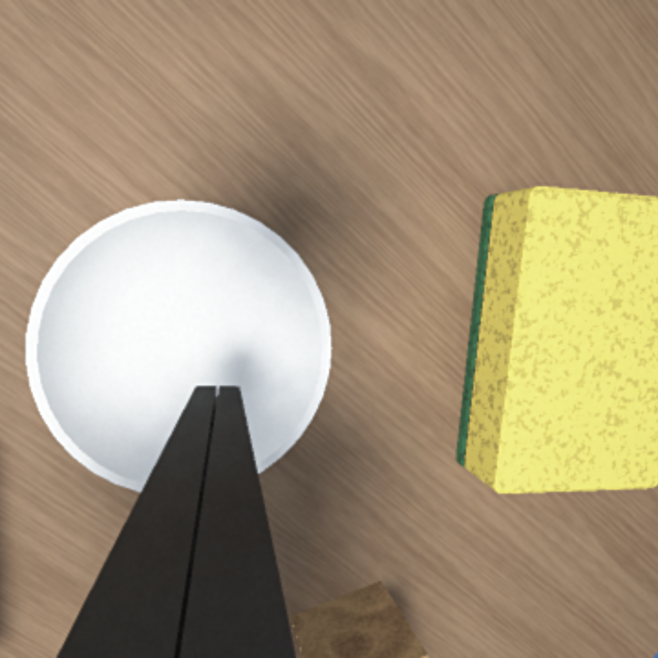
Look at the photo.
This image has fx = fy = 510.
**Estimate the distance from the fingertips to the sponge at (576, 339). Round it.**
The gap is 14 centimetres.

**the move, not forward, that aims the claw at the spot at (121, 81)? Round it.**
I'd say 4 centimetres to the left and 8 centimetres up.

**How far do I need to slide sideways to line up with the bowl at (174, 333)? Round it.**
For the bowl: 2 centimetres to the left.

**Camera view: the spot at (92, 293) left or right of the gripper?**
left

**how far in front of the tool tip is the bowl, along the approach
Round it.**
It's 5 centimetres.

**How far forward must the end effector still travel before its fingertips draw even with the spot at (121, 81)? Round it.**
8 centimetres along the approach axis.

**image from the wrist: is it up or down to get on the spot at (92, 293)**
Needs to go up.

